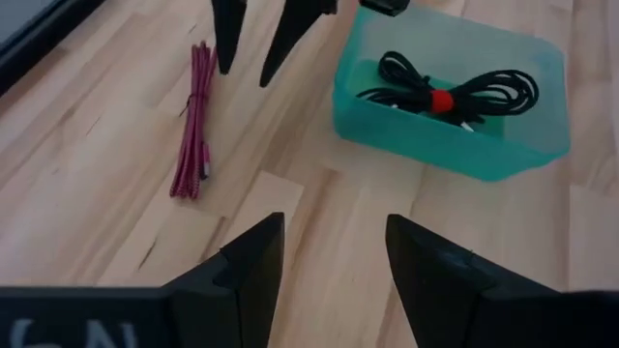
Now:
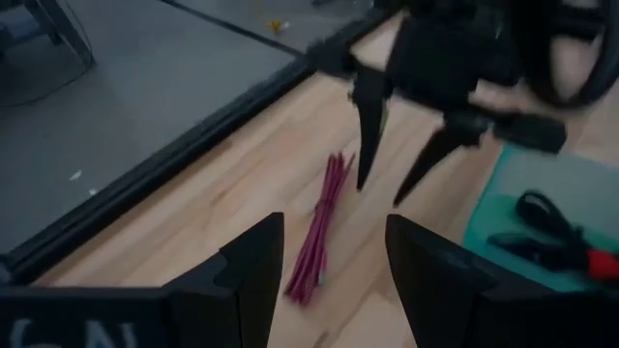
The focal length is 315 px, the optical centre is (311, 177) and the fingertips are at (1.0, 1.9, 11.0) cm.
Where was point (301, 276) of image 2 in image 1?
[184, 174]
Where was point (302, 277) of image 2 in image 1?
[185, 175]
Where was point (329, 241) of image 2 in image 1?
[209, 132]
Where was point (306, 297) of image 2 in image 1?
[194, 191]
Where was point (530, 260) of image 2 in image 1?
[390, 108]
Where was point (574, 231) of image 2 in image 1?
[423, 80]
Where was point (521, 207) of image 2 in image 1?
[382, 67]
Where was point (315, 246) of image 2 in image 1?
[194, 142]
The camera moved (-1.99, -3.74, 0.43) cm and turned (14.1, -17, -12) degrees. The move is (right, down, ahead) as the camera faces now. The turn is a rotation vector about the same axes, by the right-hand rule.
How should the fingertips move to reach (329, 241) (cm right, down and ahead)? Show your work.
Match in image 1: (209, 132)
Lens distortion: small
With the camera's turn undone = (209, 132) rotated by (-14.1, 17, 12) degrees = (309, 201)
Disparity in y = 201 - 241 = -40 px
Pixels from centre = 201 - 177 = 24 px
Depth = (focal length · move down - pixels from centre · move ahead) / disparity = (315 · (-3.74) - 24 · 0.43) / (-40) = (-1178.1 - 10.32) / (-40) = -1188.42 / (-40) = 29.7 cm
Right of the camera = (x - centre x) · depth / focal length = (329 - 311) · 29.7 / 315 = 1.7 cm
Down from the camera = (y - centre y) · depth / focal length = (241 - 177) · 29.7 / 315 = 6.0 cm
Offset = (right, down, depth) - fingertips = (1.7, 6.0, 29.7) - (1.0, 1.9, 11.0) = (0.7, 4.1, 18.7) cm
Between the fingers? no
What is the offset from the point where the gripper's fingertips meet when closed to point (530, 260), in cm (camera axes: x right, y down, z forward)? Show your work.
Match in image 1: (390, 108)
Lens distortion: small
With the camera's turn undone = (390, 108) rotated by (-14.1, 17, 12) degrees = (504, 213)
Disparity in y = 213 - 260 = -47 px
Pixels from centre = 213 - 177 = 36 px
Depth = (focal length · move down - pixels from centre · move ahead) / disparity = (315 · (-3.74) - 36 · 0.43) / (-47) = (-1178.1 - 15.48) / (-47) = -1193.58 / (-47) = 25.4 cm
Right of the camera ≈ 17.9 cm
Down from the camera ≈ 6.8 cm
Offset = (right, down, depth) - fingertips = (17.9, 6.8, 25.4) - (1.0, 1.9, 11.0) = (16.9, 4.9, 14.4) cm
Between the fingers? no
